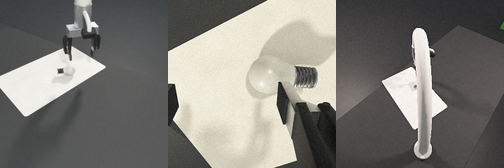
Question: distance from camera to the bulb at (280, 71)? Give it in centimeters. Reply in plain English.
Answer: The bulb at (280, 71) has a depth from the camera of 20.3 cm.

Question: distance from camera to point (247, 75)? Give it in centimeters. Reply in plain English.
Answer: Point (247, 75) has a depth from the camera of 24.5 cm.

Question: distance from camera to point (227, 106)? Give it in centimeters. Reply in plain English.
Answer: Point (227, 106) has a depth from the camera of 26.6 cm.

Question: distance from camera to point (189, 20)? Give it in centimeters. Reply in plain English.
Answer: Point (189, 20) has a depth from the camera of 20.7 cm.

